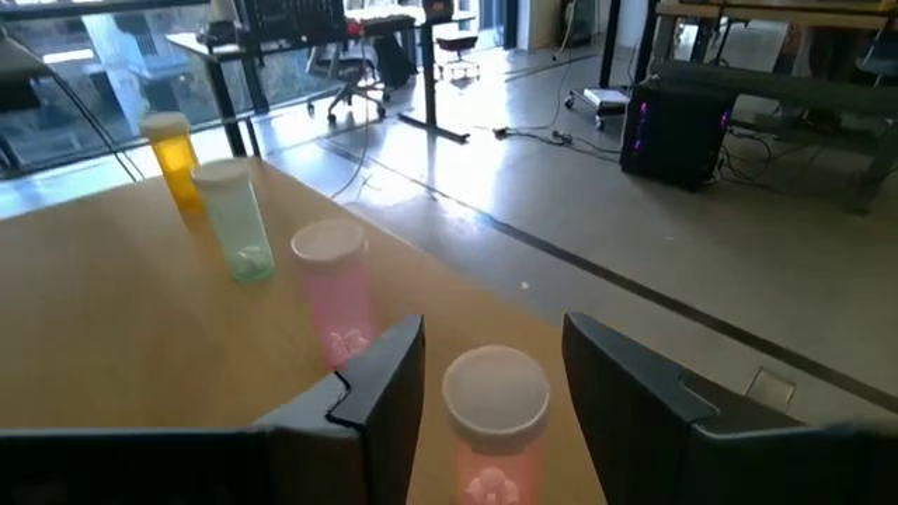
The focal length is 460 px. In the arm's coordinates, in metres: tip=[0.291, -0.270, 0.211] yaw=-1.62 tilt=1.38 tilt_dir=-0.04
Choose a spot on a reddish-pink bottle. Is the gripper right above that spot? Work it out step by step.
Reddish-pink bottle: pixel (494, 420)
Spot straight below the gripper: (501, 363)
Error right in the picture ≈ -0.003 m
Error up in the picture ≈ -0.016 m
Picture right, in the arm's axes = (cos(yaw), sin(yaw)) = (cos(-1.62), sin(-1.62)) = (-0.049, -0.999)
Picture up, in the arm's axes = (-sin(yaw), cos(yaw)) = (0.999, -0.049)
Move = error right * picture right + error up * picture up = -0.003 * (-0.049, -0.999) + (-0.016) * (0.999, -0.049) = (-0.016, 0.004) m
New position = tip + move = (0.291, -0.270) + (-0.016, 0.004) = (0.275, -0.266) m
Length of the move = sqrt((-0.016)^2 + 0.004^2) = 0.016 m
Lined up (within 0.02 m)? 0.016 < 0.02, so yes
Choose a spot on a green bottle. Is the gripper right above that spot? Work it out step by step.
Green bottle: pixel (236, 218)
Spot straight below the gripper: (501, 363)
Error right in the picture ≈ -0.124 m
Error up in the picture ≈ 0.119 m
Picture right, in the arm's axes = (cos(yaw), sin(yaw)) = (cos(-1.62), sin(-1.62)) = (-0.049, -0.999)
Picture up, in the arm's axes = (-sin(yaw), cos(yaw)) = (0.999, -0.049)
Move = error right * picture right + error up * picture up = -0.124 * (-0.049, -0.999) + 0.119 * (0.999, -0.049) = (0.125, 0.118) m
New position = tip + move = (0.291, -0.270) + (0.125, 0.118) = (0.416, -0.152) m
Length of the move = sqrt(0.125^2 + 0.118^2) = 0.172 m
Lined up (within 0.02 m)? 0.172 >= 0.02, so no
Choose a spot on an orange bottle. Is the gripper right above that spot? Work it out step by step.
Orange bottle: pixel (174, 159)
Spot straight below the gripper: (501, 363)
Error right in the picture ≈ -0.199 m
Error up in the picture ≈ 0.199 m
Picture right, in the arm's axes = (cos(yaw), sin(yaw)) = (cos(-1.62), sin(-1.62)) = (-0.049, -0.999)
Picture up, in the arm's axes = (-sin(yaw), cos(yaw)) = (0.999, -0.049)
Move = error right * picture right + error up * picture up = -0.199 * (-0.049, -0.999) + 0.199 * (0.999, -0.049) = (0.209, 0.189) m
New position = tip + move = (0.291, -0.270) + (0.209, 0.189) = (0.500, -0.081) m
Length of the move = sqrt(0.209^2 + 0.189^2) = 0.282 m
Lined up (within 0.02 m)? 0.282 >= 0.02, so no
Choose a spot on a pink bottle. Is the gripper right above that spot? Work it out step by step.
Pink bottle: pixel (334, 286)
Spot straight below the gripper: (501, 363)
Error right in the picture ≈ -0.057 m
Error up in the picture ≈ 0.051 m
Picture right, in the arm's axes = (cos(yaw), sin(yaw)) = (cos(-1.62), sin(-1.62)) = (-0.049, -0.999)
Picture up, in the arm's axes = (-sin(yaw), cos(yaw)) = (0.999, -0.049)
Move = error right * picture right + error up * picture up = -0.057 * (-0.049, -0.999) + 0.051 * (0.999, -0.049) = (0.054, 0.054) m
New position = tip + move = (0.291, -0.270) + (0.054, 0.054) = (0.345, -0.216) m
Length of the move = sqrt(0.054^2 + 0.054^2) = 0.076 m
Lined up (within 0.02 m)? 0.076 >= 0.02, so no
